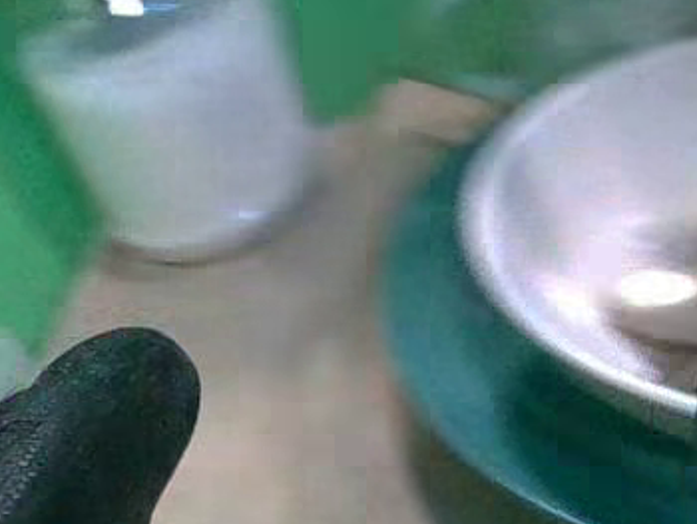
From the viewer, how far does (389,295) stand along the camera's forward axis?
0.25 meters

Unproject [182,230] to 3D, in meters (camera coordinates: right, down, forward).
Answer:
(-0.068, -0.012, 0.336)

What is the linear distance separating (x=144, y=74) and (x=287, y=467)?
5.91 inches

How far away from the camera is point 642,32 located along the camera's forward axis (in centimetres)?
24.6

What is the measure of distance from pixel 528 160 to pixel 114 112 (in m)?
0.16

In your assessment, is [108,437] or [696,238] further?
[696,238]

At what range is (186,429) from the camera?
9.5 cm

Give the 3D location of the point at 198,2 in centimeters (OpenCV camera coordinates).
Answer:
(-5.4, -9.3, 30.1)

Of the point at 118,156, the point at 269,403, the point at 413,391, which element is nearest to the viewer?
the point at 413,391

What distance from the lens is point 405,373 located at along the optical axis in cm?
22.6

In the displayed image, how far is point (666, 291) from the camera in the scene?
0.23m

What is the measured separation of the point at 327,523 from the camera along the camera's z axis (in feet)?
0.75

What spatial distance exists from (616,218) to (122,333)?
18.9cm

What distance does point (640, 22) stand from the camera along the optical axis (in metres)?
0.24

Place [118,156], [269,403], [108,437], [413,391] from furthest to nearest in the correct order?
[118,156] > [269,403] > [413,391] > [108,437]

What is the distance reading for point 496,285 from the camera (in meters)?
0.19

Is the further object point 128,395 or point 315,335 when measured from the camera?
point 315,335

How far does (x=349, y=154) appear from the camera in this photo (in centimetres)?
38.0

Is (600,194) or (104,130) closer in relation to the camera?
(600,194)

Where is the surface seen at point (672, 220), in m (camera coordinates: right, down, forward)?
(0.097, -0.012, 0.243)

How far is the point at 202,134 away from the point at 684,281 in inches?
7.17

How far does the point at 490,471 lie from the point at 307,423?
7.9 cm

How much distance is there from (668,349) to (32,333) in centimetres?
23.0
